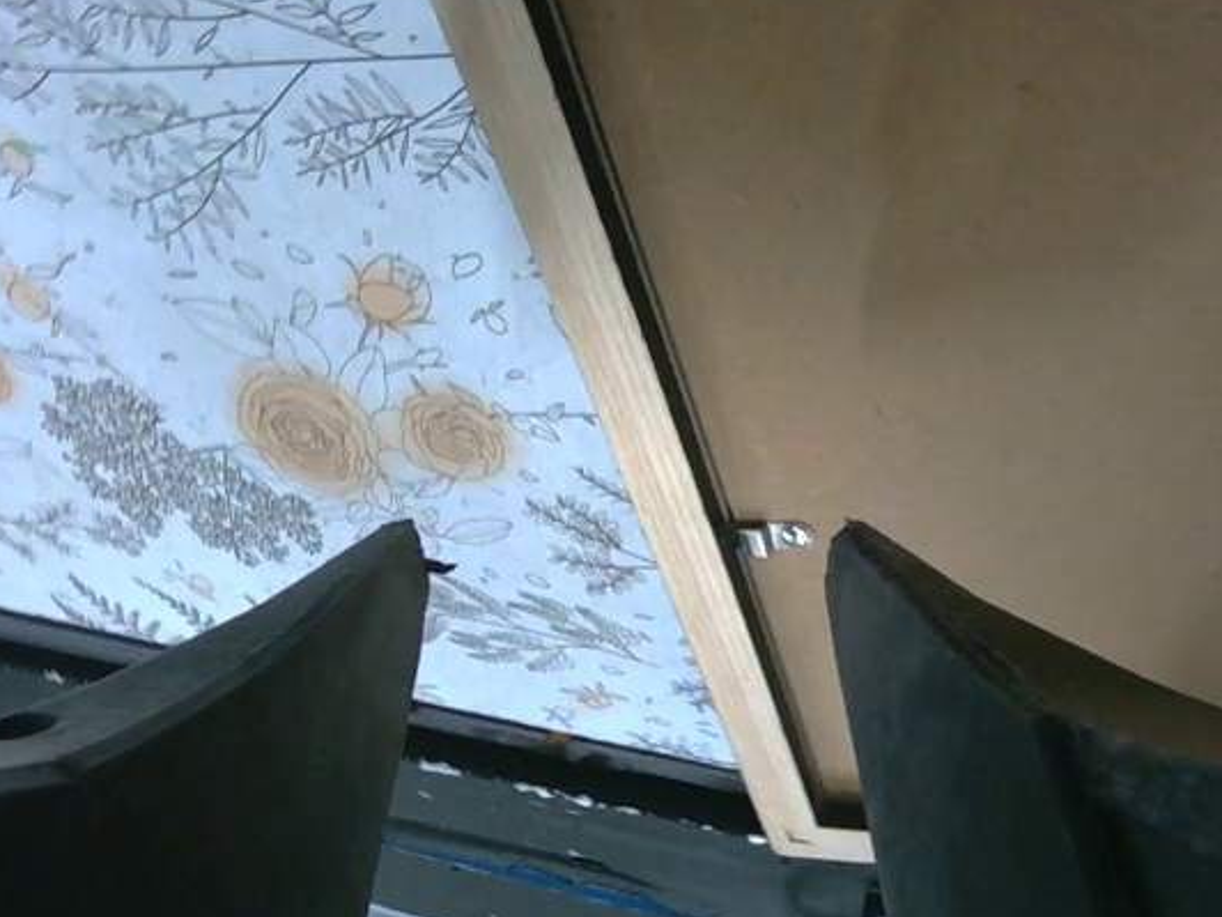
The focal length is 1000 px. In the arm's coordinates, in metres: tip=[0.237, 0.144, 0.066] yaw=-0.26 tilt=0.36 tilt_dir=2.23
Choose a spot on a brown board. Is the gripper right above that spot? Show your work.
Brown board: pixel (1103, 141)
Where the gripper would land: (707, 352)
Error right in the image ≈ 0.058 m
Error up in the image ≈ 0.049 m
Image right, in the arm's axes = (cos(yaw), sin(yaw)) = (cos(-0.26), sin(-0.26)) = (0.966, -0.257)
Image up, in the arm's axes = (-sin(yaw), cos(yaw)) = (0.257, 0.966)
Move = error right × image right + error up × image up = 0.058 × (0.966, -0.257) + 0.049 × (0.257, 0.966) = (0.069, 0.032) m
Goal = tip + move = (0.237, 0.144) + (0.069, 0.032) = (0.306, 0.176) m
Distance to move = √(0.069² + 0.032²) = 0.076 m
Lined up (within 0.02 m)? 0.076 ≥ 0.02, so no
